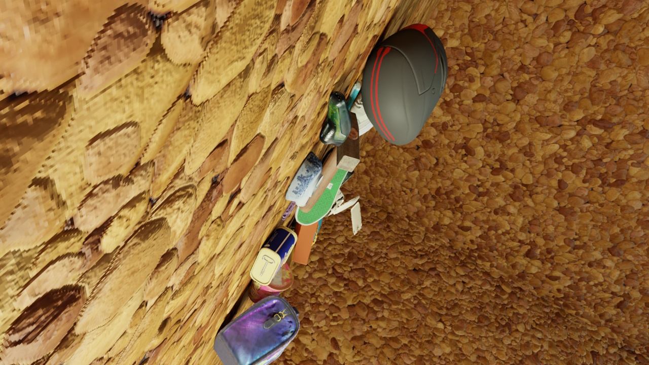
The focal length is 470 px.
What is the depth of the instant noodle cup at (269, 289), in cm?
120.2
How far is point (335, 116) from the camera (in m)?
0.822
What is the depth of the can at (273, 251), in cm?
107.8
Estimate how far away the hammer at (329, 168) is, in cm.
109.5
